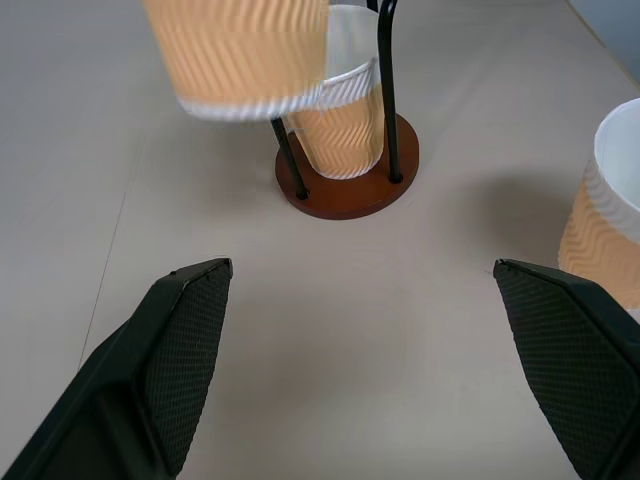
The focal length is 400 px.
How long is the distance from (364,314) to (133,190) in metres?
0.222

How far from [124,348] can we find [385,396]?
0.169 meters

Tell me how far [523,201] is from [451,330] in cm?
9.9

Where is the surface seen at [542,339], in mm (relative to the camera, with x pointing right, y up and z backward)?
(46, -20, -82)

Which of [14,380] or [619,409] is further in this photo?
[14,380]

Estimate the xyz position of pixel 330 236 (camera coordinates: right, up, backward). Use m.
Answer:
(0.006, 0.004, -0.265)

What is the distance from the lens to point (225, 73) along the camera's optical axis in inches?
5.33

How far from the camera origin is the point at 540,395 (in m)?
0.083

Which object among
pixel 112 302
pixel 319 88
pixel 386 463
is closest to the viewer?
pixel 319 88

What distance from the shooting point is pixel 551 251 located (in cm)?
22.7

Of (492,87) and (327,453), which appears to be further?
(492,87)

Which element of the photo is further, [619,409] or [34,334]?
[34,334]

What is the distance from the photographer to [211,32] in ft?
0.417

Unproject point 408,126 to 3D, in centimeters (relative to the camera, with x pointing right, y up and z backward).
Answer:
(6.5, 8.6, -29.2)

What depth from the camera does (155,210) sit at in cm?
30.8

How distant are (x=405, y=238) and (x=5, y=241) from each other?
0.330 metres

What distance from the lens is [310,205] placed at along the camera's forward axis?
273mm

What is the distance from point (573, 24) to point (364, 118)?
23.6 cm

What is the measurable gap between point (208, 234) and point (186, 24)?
0.175 metres

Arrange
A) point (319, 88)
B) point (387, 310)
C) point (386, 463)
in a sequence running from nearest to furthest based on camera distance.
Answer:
point (319, 88) → point (386, 463) → point (387, 310)

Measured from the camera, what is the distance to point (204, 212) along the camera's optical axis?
0.297 metres

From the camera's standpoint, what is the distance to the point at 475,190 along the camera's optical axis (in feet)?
0.854

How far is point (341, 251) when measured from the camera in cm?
25.7
